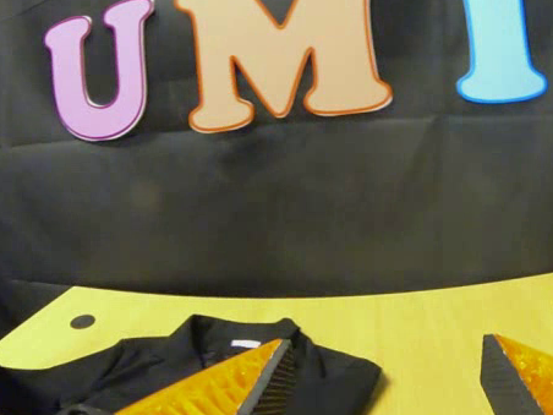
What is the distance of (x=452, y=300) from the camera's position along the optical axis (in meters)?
0.619

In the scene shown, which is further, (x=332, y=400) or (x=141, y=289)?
(x=141, y=289)

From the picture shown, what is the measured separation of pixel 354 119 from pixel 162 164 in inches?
14.38

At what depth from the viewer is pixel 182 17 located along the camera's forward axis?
0.643m

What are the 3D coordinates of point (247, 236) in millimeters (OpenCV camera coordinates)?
(-54, 60, 749)

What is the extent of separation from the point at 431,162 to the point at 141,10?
62.5 centimetres

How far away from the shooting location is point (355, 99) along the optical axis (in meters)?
0.632

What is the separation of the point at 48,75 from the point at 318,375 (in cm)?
83.5

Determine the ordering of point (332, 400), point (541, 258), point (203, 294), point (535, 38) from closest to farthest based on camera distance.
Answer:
point (332, 400), point (535, 38), point (541, 258), point (203, 294)

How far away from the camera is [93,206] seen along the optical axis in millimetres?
803

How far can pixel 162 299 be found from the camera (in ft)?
2.561

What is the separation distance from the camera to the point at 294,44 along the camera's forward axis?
62.1 cm

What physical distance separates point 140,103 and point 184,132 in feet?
0.377

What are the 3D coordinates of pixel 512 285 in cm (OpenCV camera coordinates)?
(41.1, 16.3, 61.6)

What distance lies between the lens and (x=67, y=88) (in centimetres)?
73.8

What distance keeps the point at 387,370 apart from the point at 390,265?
276mm

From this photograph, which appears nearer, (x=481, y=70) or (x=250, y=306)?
(x=481, y=70)

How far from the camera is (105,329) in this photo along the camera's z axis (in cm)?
66.0

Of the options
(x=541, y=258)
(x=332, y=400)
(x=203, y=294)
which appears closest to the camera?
(x=332, y=400)

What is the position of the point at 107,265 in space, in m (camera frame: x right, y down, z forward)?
(-0.388, 0.142, 0.844)

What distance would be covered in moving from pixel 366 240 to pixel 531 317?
0.323 m

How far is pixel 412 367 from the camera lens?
0.465 metres
